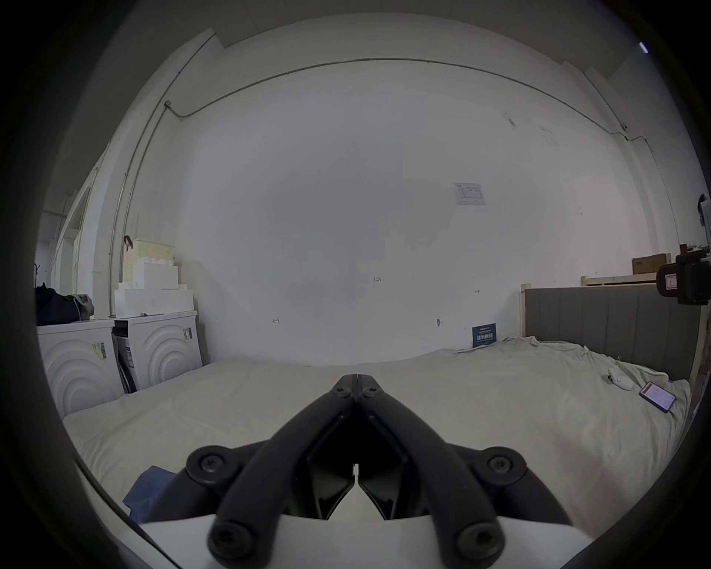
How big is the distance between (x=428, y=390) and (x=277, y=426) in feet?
1.749

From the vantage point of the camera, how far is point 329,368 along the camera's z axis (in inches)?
42.19

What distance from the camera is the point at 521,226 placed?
114.4 centimetres

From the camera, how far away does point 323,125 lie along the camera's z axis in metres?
1.267

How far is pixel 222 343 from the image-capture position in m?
1.268

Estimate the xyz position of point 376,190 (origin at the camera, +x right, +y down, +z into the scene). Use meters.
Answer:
(0.127, -0.593, 1.222)

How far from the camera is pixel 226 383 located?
79.4 cm

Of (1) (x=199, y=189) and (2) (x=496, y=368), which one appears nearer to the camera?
(2) (x=496, y=368)

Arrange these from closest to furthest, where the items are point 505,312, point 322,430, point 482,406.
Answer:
point 322,430 → point 482,406 → point 505,312

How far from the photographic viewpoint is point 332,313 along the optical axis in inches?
47.89

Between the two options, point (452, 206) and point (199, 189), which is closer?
point (452, 206)

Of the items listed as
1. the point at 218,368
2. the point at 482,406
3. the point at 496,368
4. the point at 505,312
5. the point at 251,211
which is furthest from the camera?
the point at 251,211

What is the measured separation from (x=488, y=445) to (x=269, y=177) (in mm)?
1750

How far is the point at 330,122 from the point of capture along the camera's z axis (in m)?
1.264

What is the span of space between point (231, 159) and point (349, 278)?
139.9 cm

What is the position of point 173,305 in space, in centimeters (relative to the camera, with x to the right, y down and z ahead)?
(-117.1, 13.2, 100.8)

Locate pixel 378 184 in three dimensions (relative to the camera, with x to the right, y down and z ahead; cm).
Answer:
(14.0, -63.3, 122.3)

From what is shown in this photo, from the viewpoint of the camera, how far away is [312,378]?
925 mm

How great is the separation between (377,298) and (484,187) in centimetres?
106.1

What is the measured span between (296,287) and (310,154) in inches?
36.43

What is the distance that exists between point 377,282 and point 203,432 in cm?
108.0

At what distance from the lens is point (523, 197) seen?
3.757ft

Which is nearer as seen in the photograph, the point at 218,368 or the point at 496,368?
the point at 496,368
